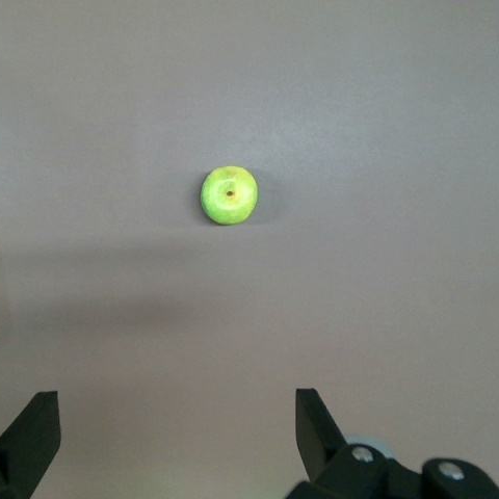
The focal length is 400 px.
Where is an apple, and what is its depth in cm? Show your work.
Pixel: (228, 194)
Edges: (229, 165), (229, 224)
Apparent size = 224 - 165 = 59 px
True size ≈ 7.6 cm
Distance = focal length · true size / apparent size = 400 · 7.6 / 59 = 51.5 cm
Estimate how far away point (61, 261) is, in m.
0.61
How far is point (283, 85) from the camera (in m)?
0.56
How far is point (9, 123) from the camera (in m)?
0.57
